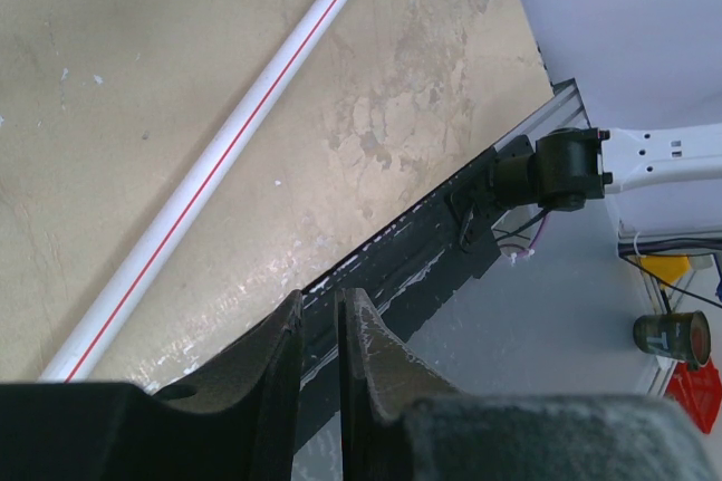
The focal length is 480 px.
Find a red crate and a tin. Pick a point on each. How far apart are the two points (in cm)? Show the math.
Red crate: pixel (699, 397), depth ≈ 255.8 cm
Tin: pixel (672, 336), depth ≈ 76.1 cm
Offset across the image ≈ 155.7 cm
Depth offset = 255.8 - 76.1 = 179.7 cm
Distance = √(offset across the image² + depth offset²) = √(155.7² + 179.7²) = 237.8 cm
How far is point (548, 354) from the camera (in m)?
0.662
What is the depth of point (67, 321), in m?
0.325
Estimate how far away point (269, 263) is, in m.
0.424
